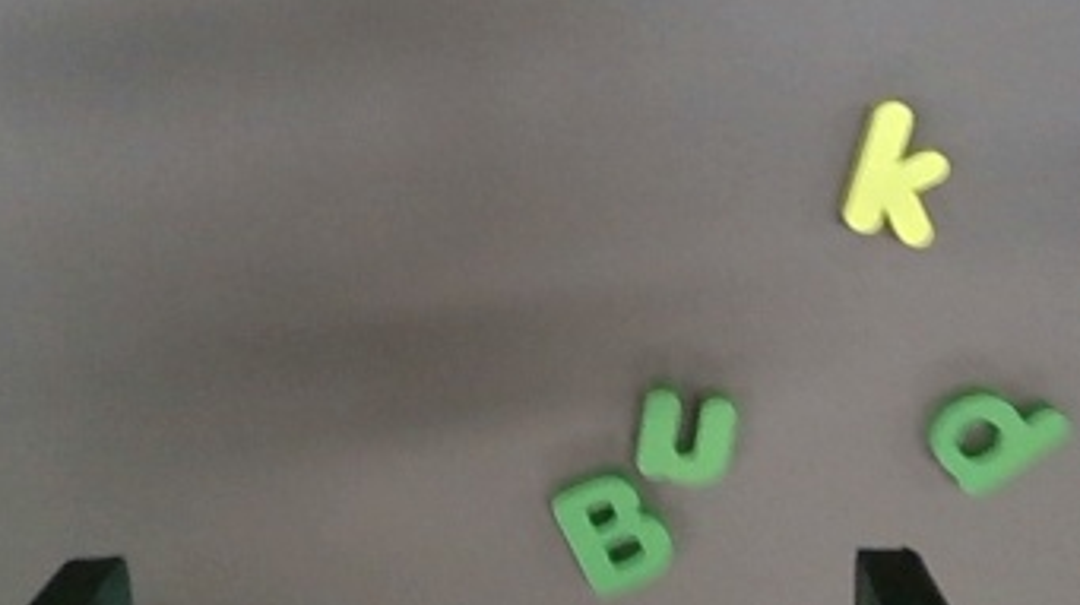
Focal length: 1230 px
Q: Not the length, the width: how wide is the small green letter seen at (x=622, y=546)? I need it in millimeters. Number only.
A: 23
